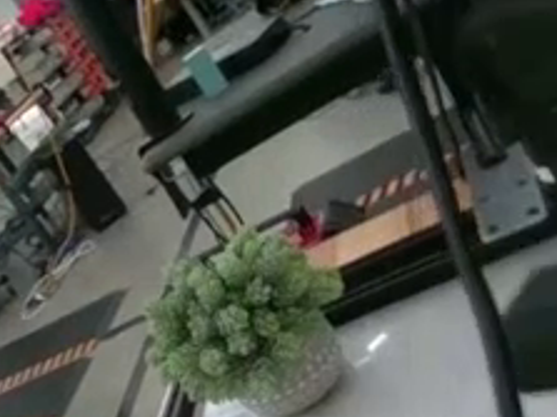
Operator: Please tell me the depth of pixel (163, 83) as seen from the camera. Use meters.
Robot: 1.140 meters
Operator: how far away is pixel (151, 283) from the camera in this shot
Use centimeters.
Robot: 361.0 centimeters
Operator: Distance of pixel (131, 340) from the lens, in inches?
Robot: 126.3 inches
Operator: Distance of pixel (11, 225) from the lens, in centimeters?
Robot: 463.9 centimeters
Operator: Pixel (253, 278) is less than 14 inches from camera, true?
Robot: no
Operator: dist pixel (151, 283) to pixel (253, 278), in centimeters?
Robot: 306.3 centimeters
